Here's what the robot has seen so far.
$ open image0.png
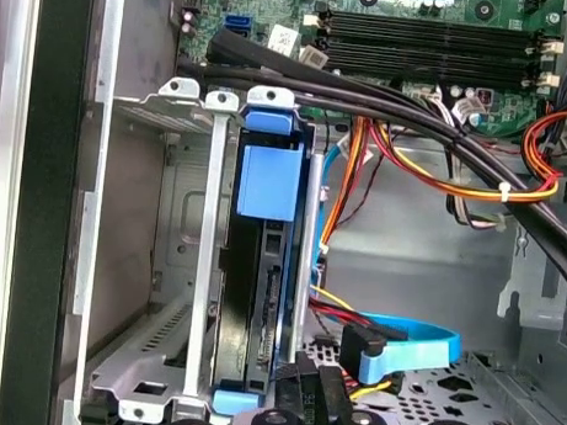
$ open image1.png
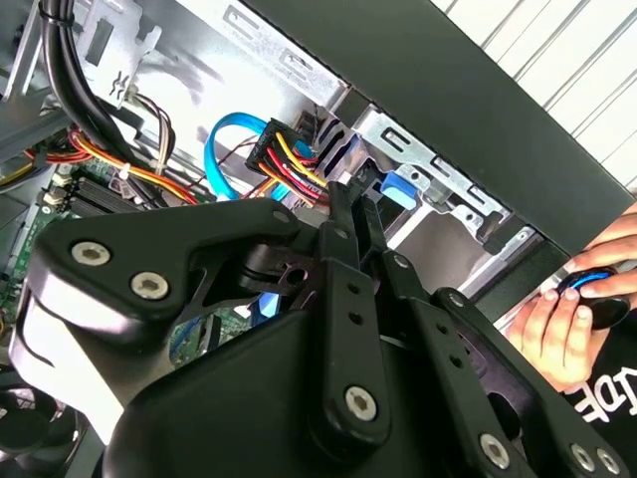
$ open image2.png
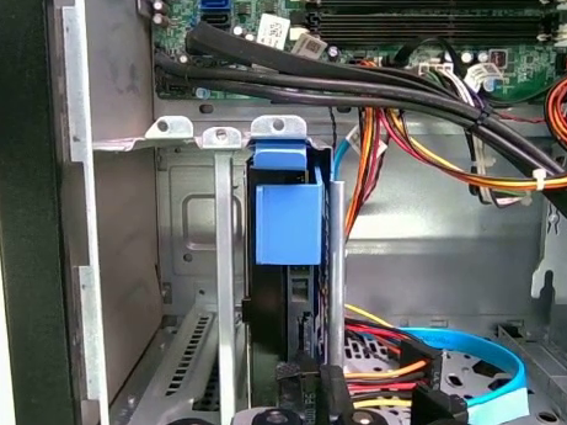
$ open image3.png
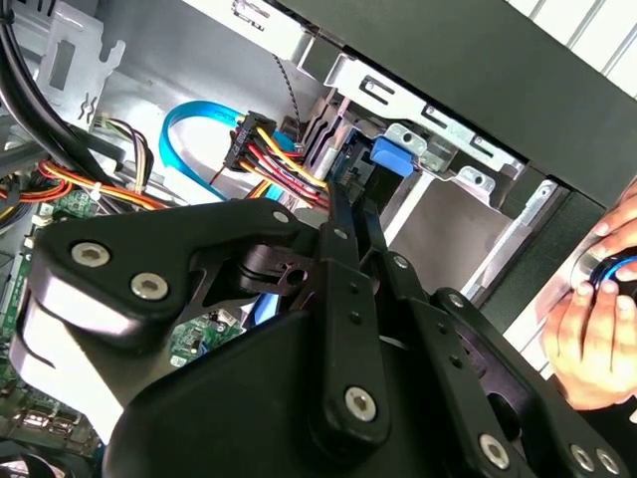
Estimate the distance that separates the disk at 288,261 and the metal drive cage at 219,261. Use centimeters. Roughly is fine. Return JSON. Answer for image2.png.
{"value_cm": 2}
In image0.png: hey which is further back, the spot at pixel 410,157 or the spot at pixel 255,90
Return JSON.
{"value": "spot at pixel 410,157"}
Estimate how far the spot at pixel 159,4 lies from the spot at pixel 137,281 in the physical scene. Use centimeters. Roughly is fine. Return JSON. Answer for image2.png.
{"value_cm": 16}
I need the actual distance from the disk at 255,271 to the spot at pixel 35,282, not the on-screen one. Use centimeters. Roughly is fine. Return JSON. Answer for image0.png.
{"value_cm": 8}
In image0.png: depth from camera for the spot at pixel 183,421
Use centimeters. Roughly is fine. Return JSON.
{"value_cm": 11}
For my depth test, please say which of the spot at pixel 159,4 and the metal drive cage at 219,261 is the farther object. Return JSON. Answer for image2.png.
{"value": "spot at pixel 159,4"}
